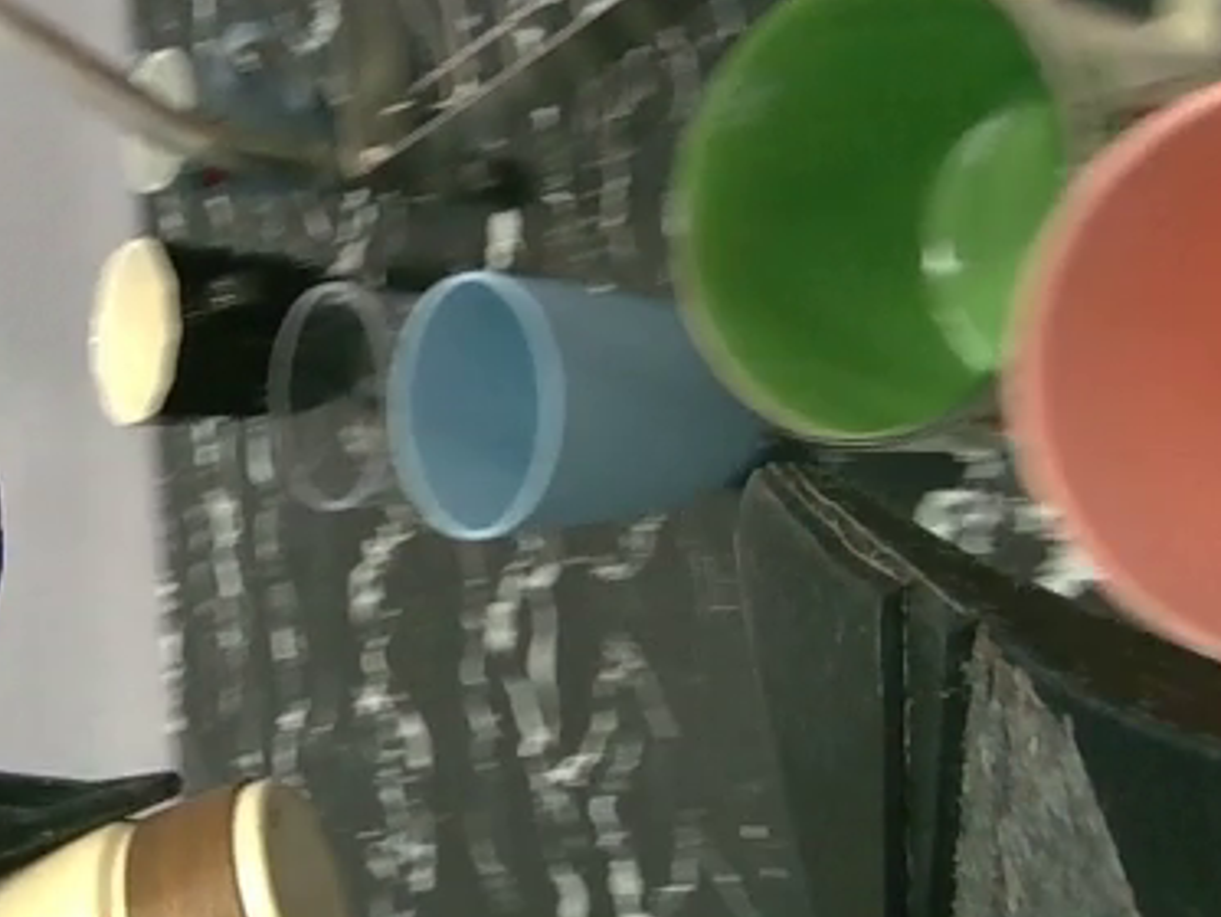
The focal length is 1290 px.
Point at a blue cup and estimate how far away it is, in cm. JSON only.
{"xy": [551, 404], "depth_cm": 35.2}
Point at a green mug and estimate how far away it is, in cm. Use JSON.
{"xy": [885, 142], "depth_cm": 32.4}
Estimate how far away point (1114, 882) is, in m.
0.073
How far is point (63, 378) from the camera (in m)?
0.858
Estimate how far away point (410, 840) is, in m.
0.584
